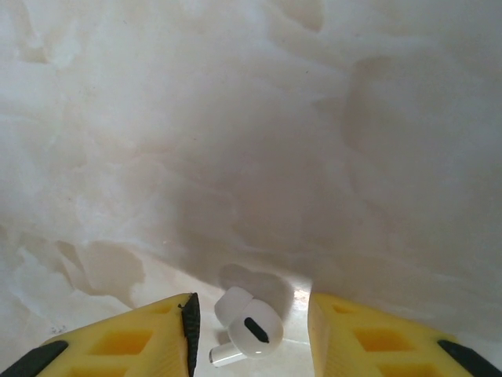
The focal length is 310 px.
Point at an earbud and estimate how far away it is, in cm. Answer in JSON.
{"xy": [253, 325], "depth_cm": 9.0}
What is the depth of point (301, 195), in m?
0.09
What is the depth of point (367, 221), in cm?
8.1
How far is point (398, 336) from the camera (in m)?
0.07
